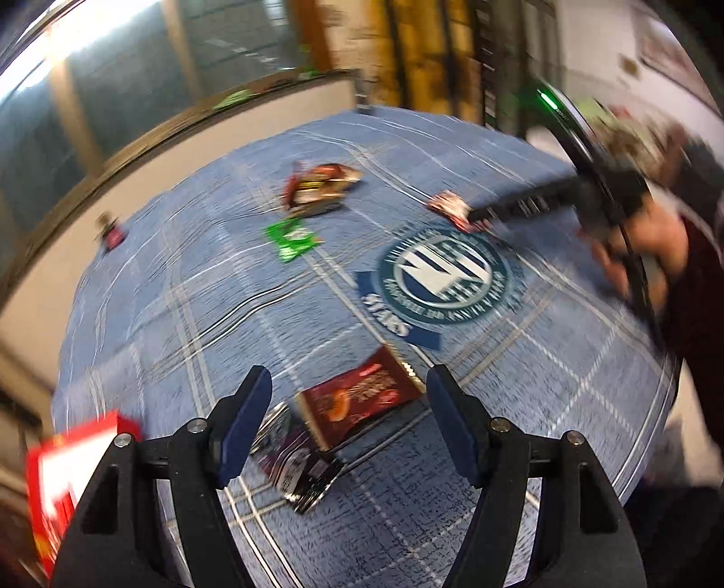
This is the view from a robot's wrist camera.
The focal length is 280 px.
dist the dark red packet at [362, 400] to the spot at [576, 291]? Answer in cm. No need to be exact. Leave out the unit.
21
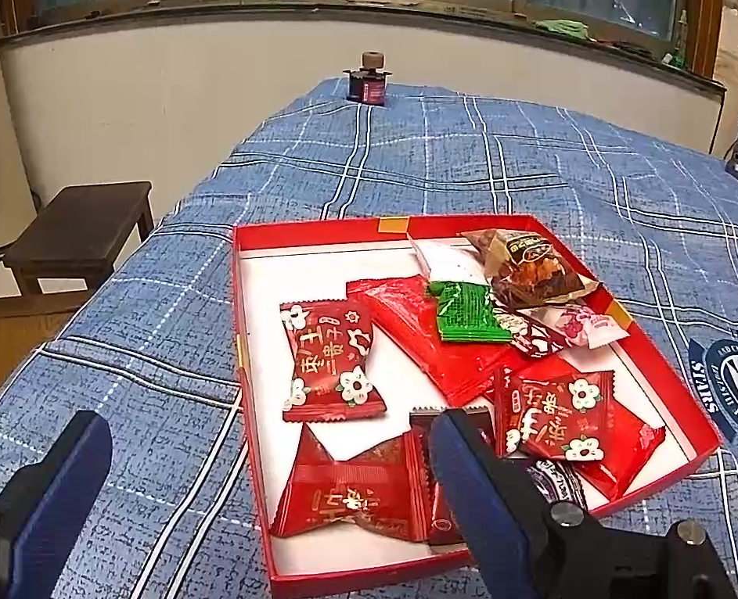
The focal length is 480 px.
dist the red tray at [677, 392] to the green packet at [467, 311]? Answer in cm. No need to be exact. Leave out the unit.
16
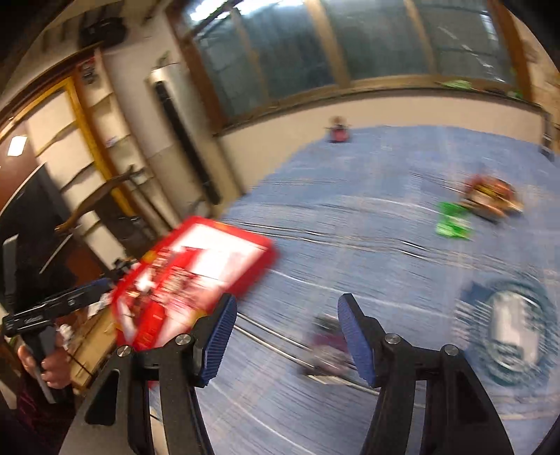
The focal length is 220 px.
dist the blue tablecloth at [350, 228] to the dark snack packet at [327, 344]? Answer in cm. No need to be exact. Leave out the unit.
17
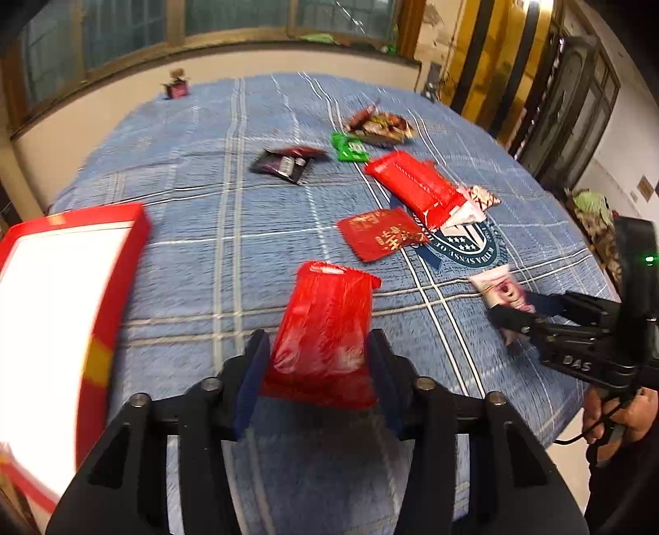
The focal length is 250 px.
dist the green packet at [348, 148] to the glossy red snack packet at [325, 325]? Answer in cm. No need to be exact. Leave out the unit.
24
